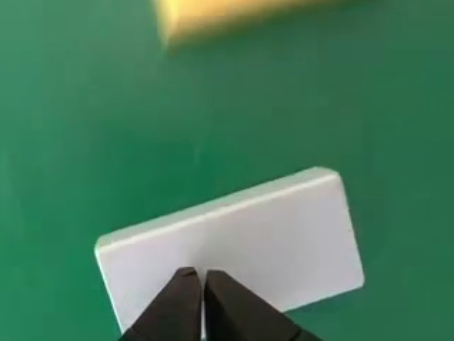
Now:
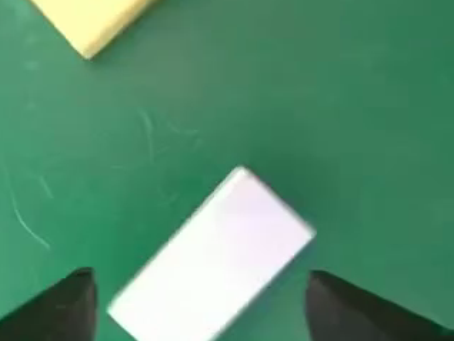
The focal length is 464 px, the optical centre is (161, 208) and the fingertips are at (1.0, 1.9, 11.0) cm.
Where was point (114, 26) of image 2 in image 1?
[226, 8]
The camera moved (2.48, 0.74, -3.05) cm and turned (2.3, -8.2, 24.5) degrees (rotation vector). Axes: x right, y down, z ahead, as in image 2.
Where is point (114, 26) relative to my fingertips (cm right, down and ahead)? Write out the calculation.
Same point in image 1: (226, 8)
Lens distortion: small
Without the rotation = (226, 8) rotated by (-2.3, 8.2, -24.5) degrees = (205, 3)
Disparity in x = 205 - 114 = 91 px
Pixels from centre = 205 - 161 = 44 px
Depth = (focal length * move right - pixels from centre * move ahead) / disparity = (464 * 2.48 - 44 * (-3.05)) / 91 = (1150.72 - (-134.2)) / 91 = 1284.92 / 91 = 14.1 cm
Right of the camera = (x - centre x) * depth / focal length = (114 - 161) * 14.1 / 464 = -1.4 cm
Down from the camera = (y - centre y) * depth / focal length = (26 - 208) * 14.1 / 464 = -5.5 cm
From the fingertips = (right, down, depth) - fingertips = (-1.4, -5.5, 14.1) - (1.0, 1.9, 11.0) = (-2.4, -7.4, 3.1) cm
Between the fingers? no
